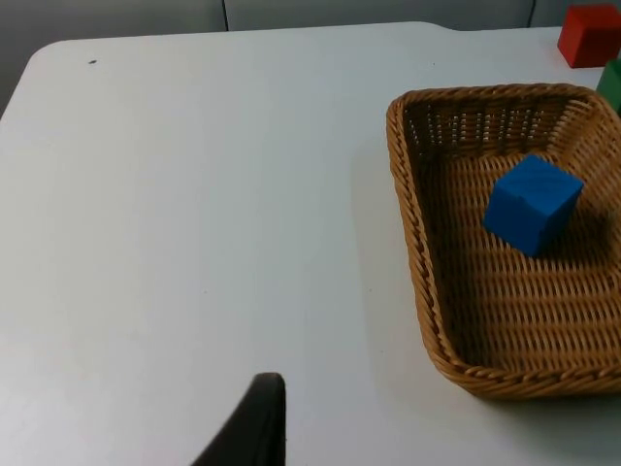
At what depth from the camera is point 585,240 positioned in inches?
19.86

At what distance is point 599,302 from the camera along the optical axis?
464mm

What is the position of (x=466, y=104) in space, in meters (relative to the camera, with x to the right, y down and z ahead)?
(0.139, -0.128, 0.547)

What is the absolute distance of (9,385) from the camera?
441 mm

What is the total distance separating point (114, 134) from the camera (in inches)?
24.76

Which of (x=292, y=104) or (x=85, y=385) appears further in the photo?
(x=292, y=104)

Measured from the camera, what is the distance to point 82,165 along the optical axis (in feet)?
1.96

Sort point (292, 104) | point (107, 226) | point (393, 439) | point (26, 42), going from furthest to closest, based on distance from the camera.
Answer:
point (26, 42) → point (292, 104) → point (107, 226) → point (393, 439)

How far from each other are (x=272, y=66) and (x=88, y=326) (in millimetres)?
381

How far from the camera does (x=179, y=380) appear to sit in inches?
17.27

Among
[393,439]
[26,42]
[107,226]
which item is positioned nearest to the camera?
[393,439]

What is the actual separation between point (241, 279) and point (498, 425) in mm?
227

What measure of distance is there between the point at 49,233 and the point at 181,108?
20.4 centimetres

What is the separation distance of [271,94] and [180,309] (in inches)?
11.61

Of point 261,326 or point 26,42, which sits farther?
point 26,42

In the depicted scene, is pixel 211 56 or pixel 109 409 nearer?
pixel 109 409

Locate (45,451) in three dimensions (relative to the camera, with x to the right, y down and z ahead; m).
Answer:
(-0.182, 0.141, 0.407)

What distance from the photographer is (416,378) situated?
434 mm

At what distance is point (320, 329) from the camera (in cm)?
46.3

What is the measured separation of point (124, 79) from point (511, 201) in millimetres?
466

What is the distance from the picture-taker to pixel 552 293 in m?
0.47

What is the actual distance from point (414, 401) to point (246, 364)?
0.12 m

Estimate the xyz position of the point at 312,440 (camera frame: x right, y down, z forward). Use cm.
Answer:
(-0.1, 13.3, 40.6)
